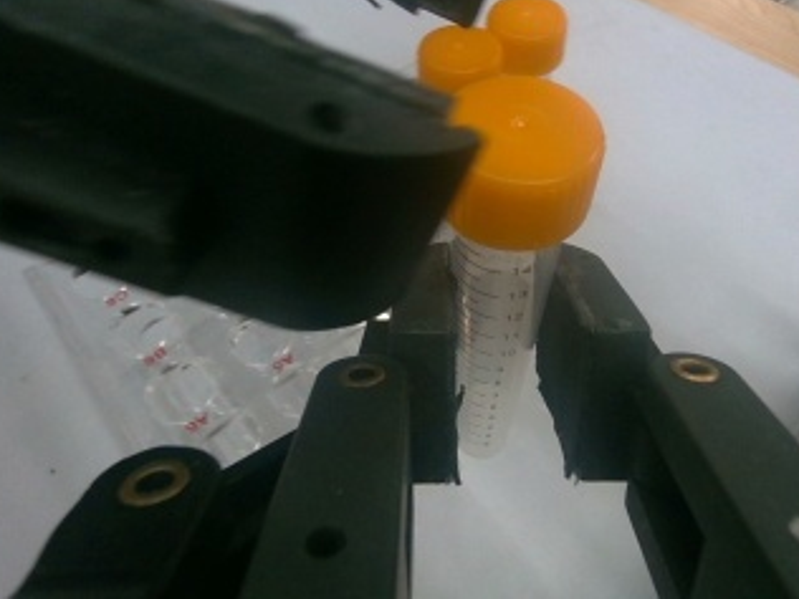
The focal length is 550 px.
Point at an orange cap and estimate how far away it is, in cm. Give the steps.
Pixel: (534, 54)
Edge pixels: (494, 35), (565, 35)
Span in the image = 565 − 494 = 71 px
Real span ≈ 1.8 cm
Depth = focal length × real span / span in the image = 550 × 1.8 / 71 = 13.9 cm
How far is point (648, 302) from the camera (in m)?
0.23
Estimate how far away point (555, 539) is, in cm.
18.5
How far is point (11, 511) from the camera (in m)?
0.19
